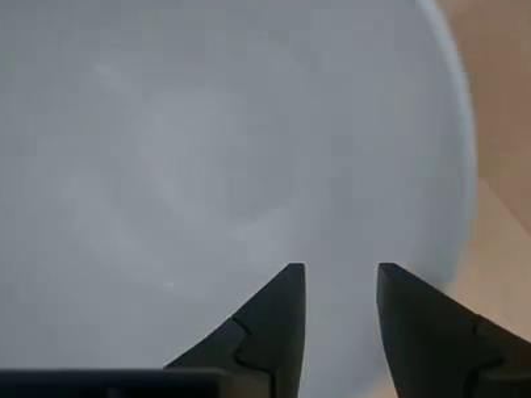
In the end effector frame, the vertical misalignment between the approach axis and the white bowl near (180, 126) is 26 millimeters up.
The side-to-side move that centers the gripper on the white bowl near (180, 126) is 61 millimeters left.
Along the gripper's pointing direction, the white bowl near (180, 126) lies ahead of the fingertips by 74 millimeters.
